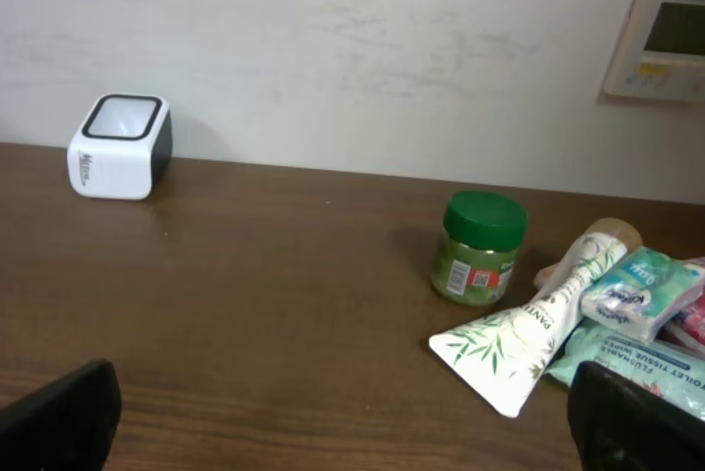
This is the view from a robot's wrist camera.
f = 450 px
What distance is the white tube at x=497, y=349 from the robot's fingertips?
250 millimetres
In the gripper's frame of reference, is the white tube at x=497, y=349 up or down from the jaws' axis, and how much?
140 millimetres down
